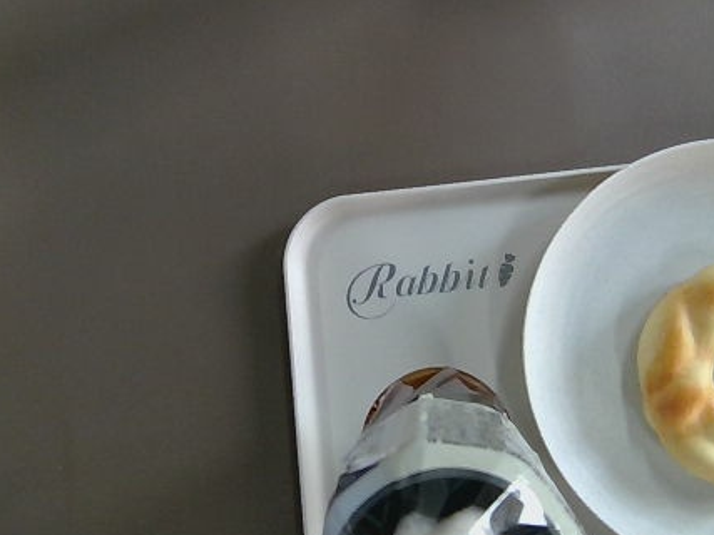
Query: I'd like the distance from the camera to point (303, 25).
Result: 41.8 centimeters
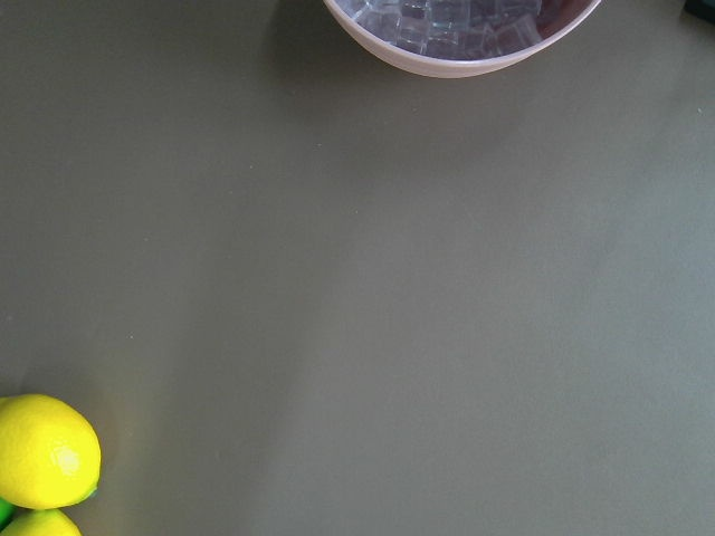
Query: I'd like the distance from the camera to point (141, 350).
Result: 38.8 centimeters
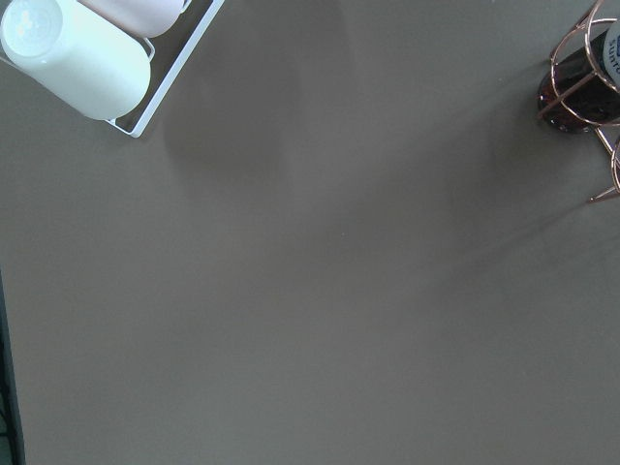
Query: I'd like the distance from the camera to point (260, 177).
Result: 43.7 centimeters
